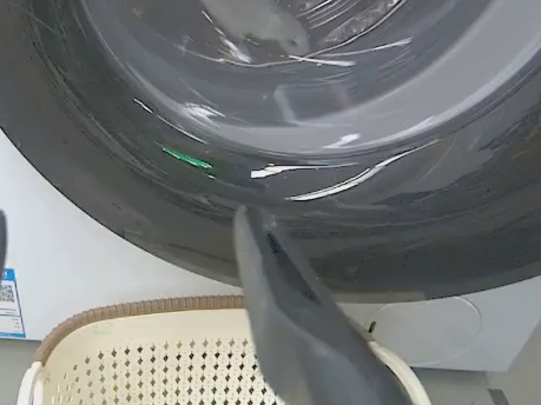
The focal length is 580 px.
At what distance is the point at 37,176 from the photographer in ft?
1.62

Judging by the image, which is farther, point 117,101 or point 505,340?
point 505,340

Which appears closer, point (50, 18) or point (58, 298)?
point (50, 18)

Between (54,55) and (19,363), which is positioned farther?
(19,363)

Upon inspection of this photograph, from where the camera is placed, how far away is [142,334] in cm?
53.9

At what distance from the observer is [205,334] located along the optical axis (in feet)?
1.84

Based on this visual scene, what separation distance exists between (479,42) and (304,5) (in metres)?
0.13

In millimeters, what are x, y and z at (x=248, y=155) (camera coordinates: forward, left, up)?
(483, 19, 39)

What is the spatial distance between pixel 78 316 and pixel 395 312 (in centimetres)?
32.7

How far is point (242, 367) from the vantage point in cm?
59.2

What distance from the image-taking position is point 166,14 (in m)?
0.46

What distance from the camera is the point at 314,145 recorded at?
48.5cm

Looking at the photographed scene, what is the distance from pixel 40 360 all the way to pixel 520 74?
16.98 inches

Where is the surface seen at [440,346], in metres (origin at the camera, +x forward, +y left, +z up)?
(0.675, -0.182, -0.160)

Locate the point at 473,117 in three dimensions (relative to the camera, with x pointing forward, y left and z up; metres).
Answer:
(0.469, -0.146, 0.063)

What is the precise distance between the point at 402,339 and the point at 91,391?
1.116ft

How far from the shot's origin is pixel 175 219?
0.47 m

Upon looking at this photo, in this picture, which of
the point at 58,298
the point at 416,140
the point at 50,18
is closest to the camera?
the point at 50,18

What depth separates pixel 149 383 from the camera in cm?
57.0

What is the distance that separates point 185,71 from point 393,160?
0.593 feet

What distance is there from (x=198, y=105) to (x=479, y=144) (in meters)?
0.21

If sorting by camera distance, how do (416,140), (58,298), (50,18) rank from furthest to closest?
(58,298), (416,140), (50,18)

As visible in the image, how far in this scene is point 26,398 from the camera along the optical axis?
423 mm
